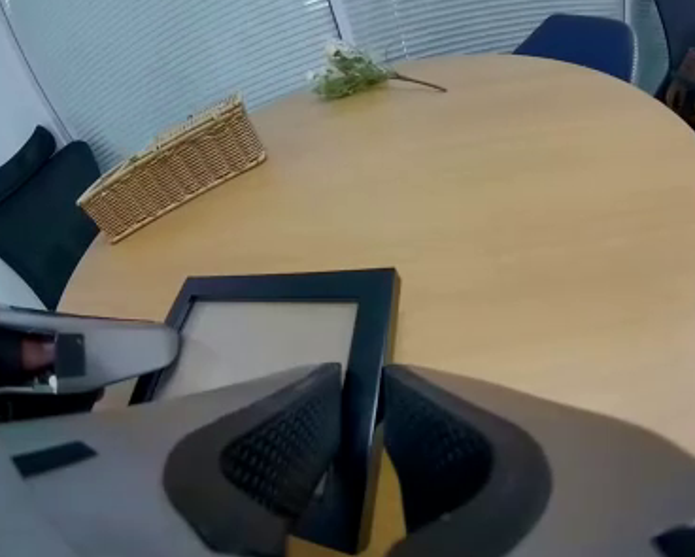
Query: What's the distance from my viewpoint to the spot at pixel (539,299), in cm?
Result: 14.0 cm
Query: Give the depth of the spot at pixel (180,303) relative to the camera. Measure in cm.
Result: 16.6 cm
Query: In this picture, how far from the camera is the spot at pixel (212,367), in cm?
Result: 14.7 cm
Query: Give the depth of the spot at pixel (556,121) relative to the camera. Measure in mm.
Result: 236 mm
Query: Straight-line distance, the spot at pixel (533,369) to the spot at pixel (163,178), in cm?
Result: 46.8 cm
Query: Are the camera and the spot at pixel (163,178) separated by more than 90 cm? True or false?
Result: false
